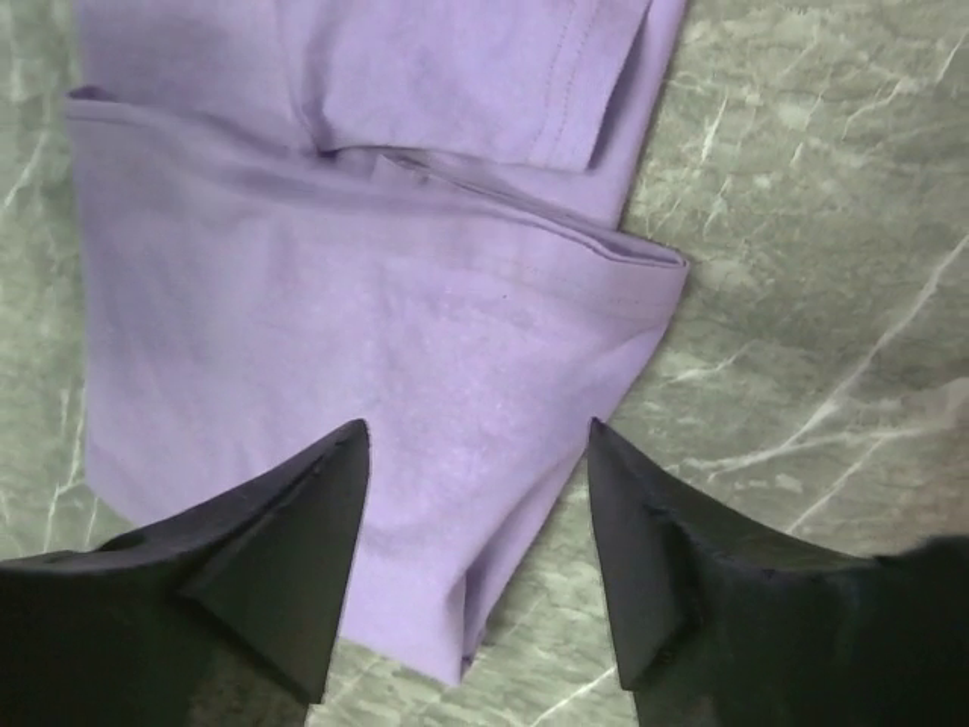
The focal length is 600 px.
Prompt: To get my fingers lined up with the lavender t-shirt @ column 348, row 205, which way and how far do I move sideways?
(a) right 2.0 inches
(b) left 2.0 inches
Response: (b) left 2.0 inches

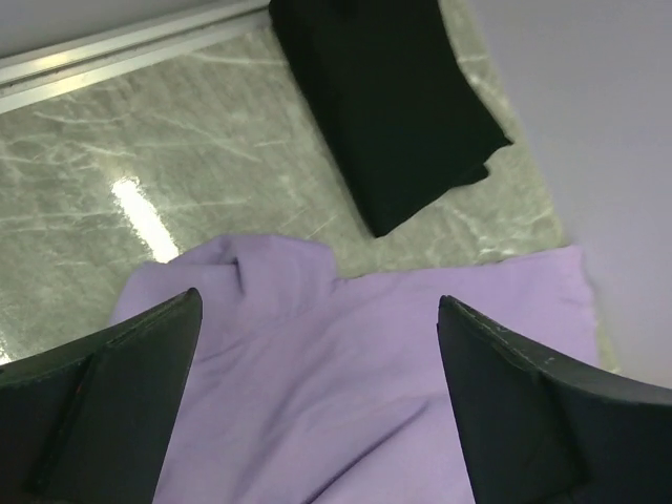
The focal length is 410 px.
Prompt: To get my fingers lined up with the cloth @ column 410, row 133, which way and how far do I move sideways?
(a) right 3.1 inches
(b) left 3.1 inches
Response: (a) right 3.1 inches

